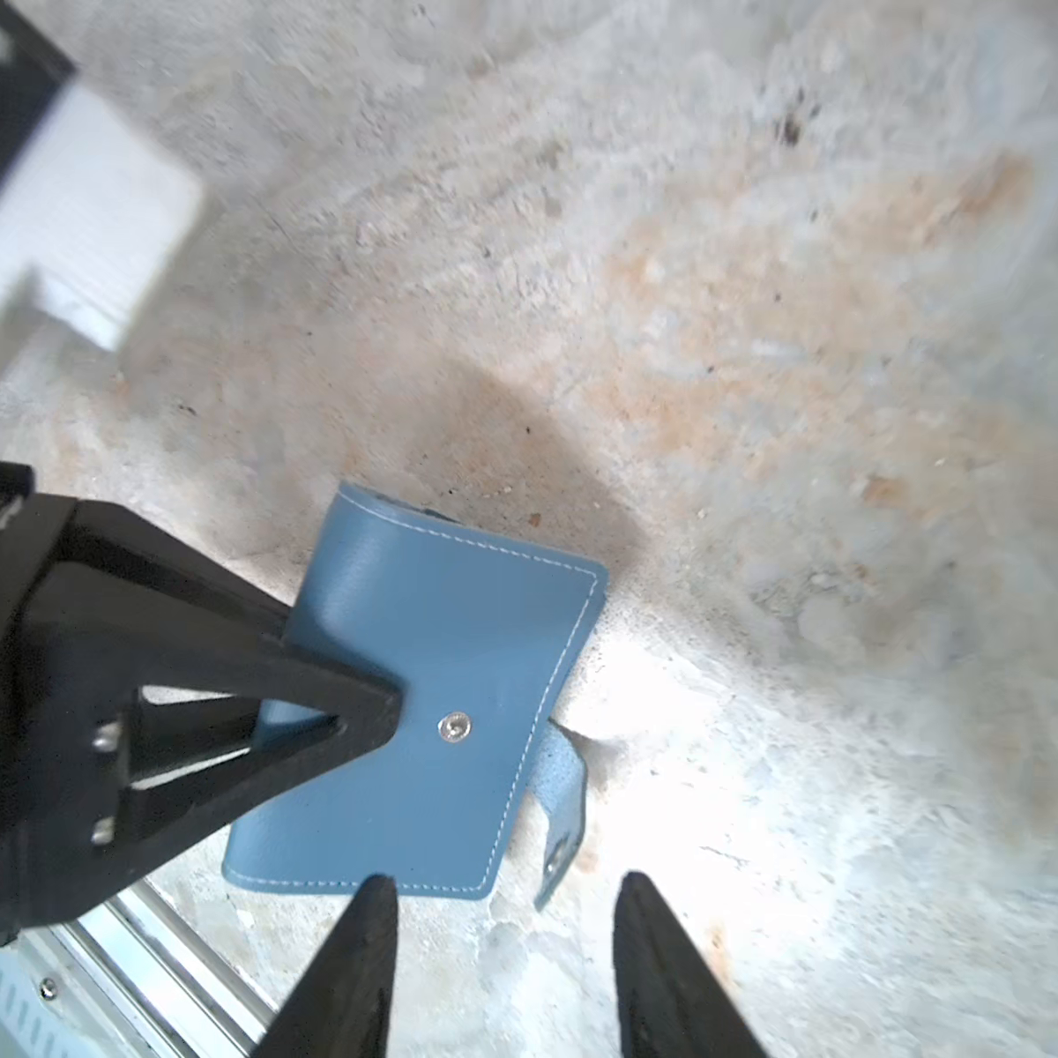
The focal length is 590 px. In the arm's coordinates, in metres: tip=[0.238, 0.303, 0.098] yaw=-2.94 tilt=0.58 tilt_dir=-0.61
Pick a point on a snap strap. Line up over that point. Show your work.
Snap strap: pixel (562, 805)
Going straight down, the gripper lands at: (611, 737)
Offset right in the image ≈ -0.012 m
Offset up in the image ≈ -0.017 m
Image right, in the arm's axes = (cos(yaw), sin(yaw)) = (cos(-2.94), sin(-2.94)) = (-0.980, -0.200)
Image up, in the arm's axes = (-sin(yaw), cos(yaw)) = (0.200, -0.980)
Move = offset right × image right + offset up × image up = -0.012 × (-0.980, -0.200) + (-0.017) × (0.200, -0.980) = (0.008, 0.019) m
Goal = tip + move = (0.238, 0.303) + (0.008, 0.019) = (0.246, 0.322) m
Length of the move = √(0.008² + 0.019²) = 0.021 m
Lined up before moving (within 0.02 m)? 0.021 ≥ 0.02, so no
